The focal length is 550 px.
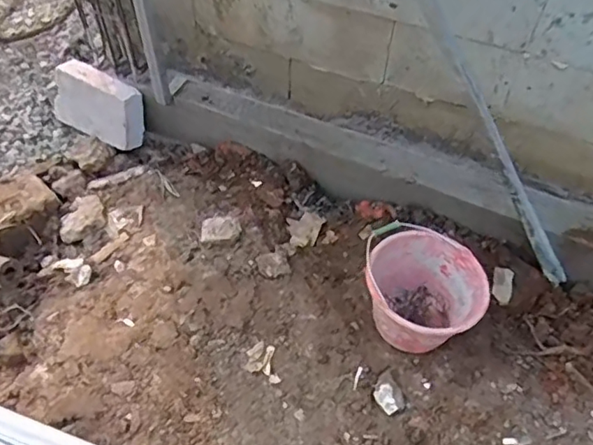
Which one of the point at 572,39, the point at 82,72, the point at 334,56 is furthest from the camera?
the point at 82,72

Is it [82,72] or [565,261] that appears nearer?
[565,261]

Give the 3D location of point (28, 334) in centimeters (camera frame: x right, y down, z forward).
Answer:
(-76.0, 31.9, 154.4)

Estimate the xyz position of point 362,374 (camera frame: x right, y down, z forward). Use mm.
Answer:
(166, 384, 1393)

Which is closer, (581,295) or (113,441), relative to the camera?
(113,441)

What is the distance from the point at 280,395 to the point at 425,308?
0.448 meters

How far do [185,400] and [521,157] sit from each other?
1.140 m

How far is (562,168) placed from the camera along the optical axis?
155.7cm

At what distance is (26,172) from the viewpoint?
1.859 metres

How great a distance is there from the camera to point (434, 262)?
1.436m

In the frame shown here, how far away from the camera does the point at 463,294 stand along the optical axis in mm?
1413

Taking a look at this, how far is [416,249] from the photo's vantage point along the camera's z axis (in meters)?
1.436

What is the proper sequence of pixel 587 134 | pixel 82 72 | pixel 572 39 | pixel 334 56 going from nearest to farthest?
pixel 572 39, pixel 587 134, pixel 334 56, pixel 82 72

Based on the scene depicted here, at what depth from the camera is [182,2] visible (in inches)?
67.56

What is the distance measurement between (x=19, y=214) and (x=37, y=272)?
0.629 feet

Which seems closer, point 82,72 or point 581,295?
point 581,295

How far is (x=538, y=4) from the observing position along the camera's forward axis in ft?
4.188

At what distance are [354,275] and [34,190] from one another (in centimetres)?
106.5

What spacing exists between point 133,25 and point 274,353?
1127 millimetres

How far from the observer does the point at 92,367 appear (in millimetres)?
1404

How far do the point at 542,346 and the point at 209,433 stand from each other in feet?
2.920

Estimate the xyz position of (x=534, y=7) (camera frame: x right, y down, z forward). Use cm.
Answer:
(55.0, -49.7, 128.4)

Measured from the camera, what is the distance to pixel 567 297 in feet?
5.403
